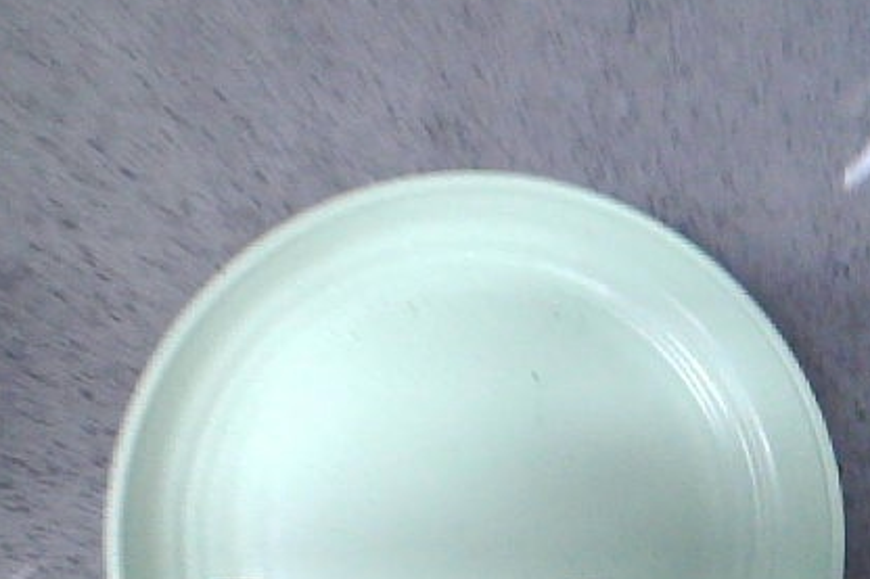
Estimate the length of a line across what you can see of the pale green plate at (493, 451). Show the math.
Real size ~ 19.6 cm
Endpoints: (121, 435), (836, 467)
Apparent size = sqrt((836 - 121)**2 + (467 - 435)**2) = 716 px
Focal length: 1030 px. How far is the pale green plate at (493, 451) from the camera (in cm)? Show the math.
Depth = focal length * real size / apparent size = 1030 * 19.6 / 716 = 28.2 cm
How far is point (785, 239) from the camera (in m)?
0.330
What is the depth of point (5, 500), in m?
0.307
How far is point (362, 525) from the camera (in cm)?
30.1
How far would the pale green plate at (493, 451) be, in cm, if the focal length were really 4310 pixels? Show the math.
Depth = focal length * real size / apparent size = 4310 * 19.6 / 716 = 118.0 cm
